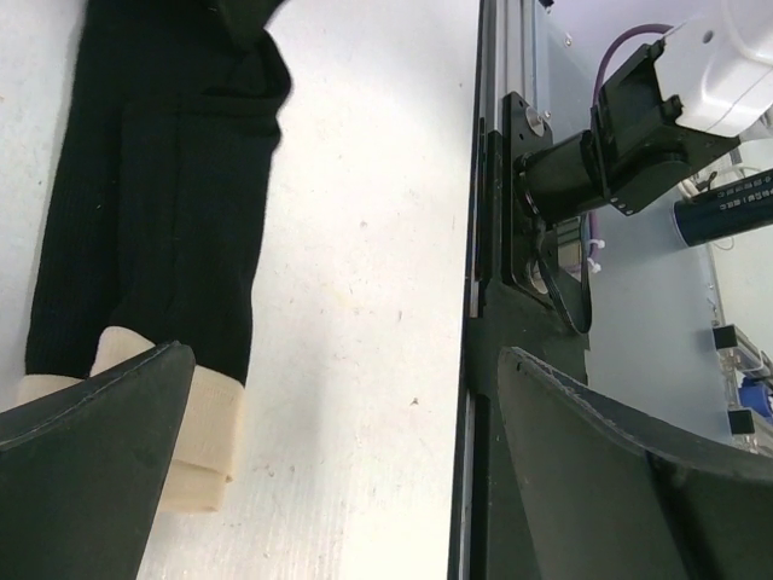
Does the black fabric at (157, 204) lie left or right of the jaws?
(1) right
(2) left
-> 2
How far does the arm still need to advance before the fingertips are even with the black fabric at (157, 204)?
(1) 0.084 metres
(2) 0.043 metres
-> 1
